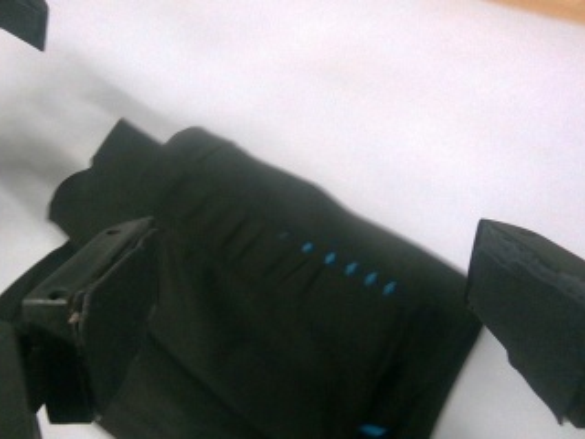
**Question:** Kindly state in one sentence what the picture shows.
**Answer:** The picture shows a dark fabric item with small blue marks, viewed between the fingers of a gripper.

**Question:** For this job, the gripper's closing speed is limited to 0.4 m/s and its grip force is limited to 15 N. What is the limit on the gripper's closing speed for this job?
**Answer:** 0.4 m/s

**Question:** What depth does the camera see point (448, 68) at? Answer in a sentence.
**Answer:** Seen from the camera, point (448, 68) lies at a depth of 0.289m.

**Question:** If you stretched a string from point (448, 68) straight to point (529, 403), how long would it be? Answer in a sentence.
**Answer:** In the real scene, point (448, 68) and point (529, 403) are separated by 0.221m, point to point.

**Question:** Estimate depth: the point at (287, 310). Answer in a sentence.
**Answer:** From the viewpoint of this photo, the point at (287, 310) is 0.189m away.

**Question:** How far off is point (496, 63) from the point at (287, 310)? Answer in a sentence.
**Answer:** The distance separating the point at (287, 310) and point (496, 63) is roughly 0.238m.

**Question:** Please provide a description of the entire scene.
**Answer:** A dark, crumpled piece of fabric with a row of small blue marks lies on a white surface. Dark gripper fingers appear at the left and right sides of the view. A small patch of tan or orange is visible at the top right corner.

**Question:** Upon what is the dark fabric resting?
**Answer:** The dark fabric is resting on a white surface.

